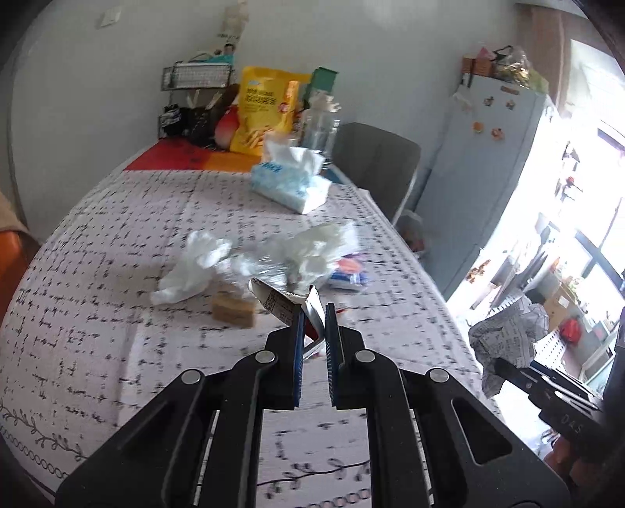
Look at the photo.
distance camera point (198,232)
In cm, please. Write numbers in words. twenty-five centimetres
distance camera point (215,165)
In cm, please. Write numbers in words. fifty-seven centimetres
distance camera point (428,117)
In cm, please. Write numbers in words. one hundred three centimetres
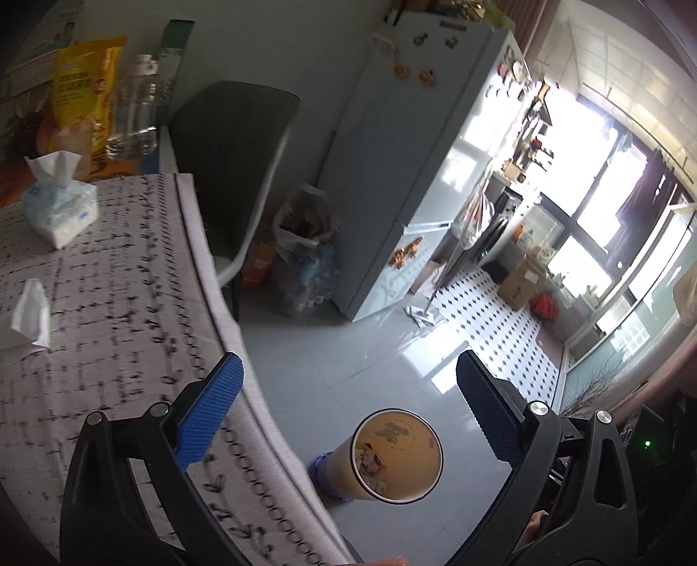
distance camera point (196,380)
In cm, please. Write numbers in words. nineteen centimetres
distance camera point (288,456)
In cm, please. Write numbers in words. nineteen centimetres
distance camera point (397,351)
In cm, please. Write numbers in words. one hundred thirty-one centimetres
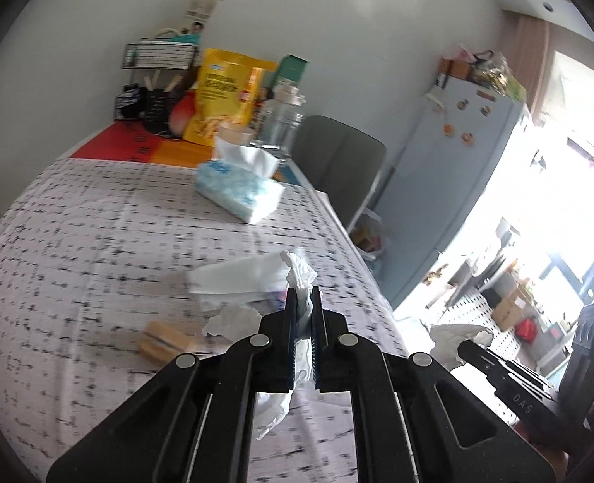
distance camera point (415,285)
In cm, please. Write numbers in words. one hundred thirteen centimetres
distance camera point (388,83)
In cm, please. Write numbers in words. ninety-one centimetres
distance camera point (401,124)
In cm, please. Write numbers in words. one hundred eight centimetres
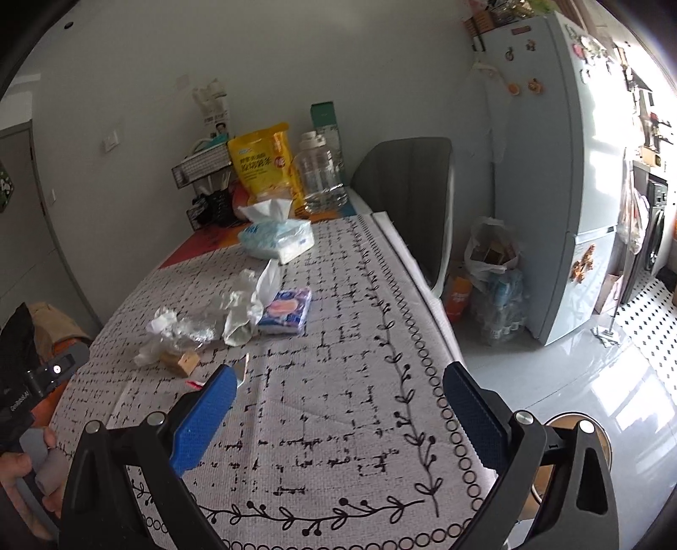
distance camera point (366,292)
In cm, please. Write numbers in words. thirty-five centimetres
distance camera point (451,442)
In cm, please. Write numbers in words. sixteen centimetres
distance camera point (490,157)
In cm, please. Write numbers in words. ninety-seven centimetres
